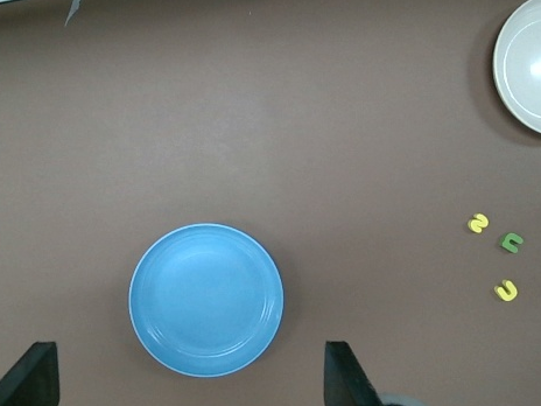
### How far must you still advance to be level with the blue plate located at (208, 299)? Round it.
about 42 centimeters

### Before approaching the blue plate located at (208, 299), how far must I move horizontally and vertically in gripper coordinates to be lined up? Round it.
left 1 centimeter, then down 13 centimeters

